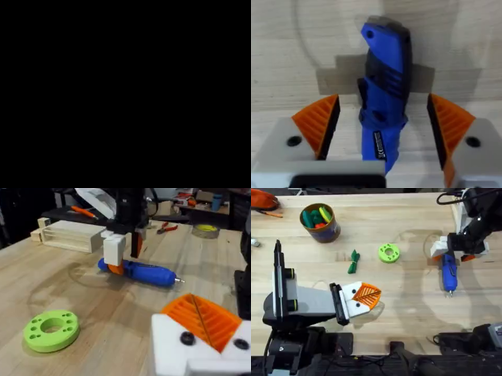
The depth of point <224, 203> exceeds that of the lime-green disc located at <51, 330> by 145.6 cm.
Checking the screwdriver located at <143, 273> against the wooden block located at <69, 235>, the farther from the camera turns out to be the wooden block.
Measured from the camera, point <83, 312> is 42.7 cm away.
